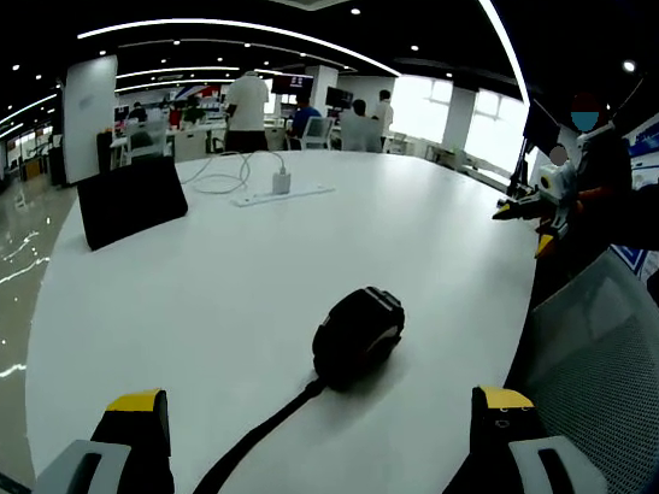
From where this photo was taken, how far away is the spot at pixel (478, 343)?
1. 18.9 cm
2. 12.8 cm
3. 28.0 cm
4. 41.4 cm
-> 3
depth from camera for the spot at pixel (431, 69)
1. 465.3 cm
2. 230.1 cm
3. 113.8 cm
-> 1
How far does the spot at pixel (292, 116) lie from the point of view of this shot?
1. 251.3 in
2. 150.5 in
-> 2
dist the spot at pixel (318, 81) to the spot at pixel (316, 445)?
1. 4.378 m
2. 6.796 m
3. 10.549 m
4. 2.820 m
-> 2
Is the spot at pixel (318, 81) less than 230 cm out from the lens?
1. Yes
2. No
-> 2
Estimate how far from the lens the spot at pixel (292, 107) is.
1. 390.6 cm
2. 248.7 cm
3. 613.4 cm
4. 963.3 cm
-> 1
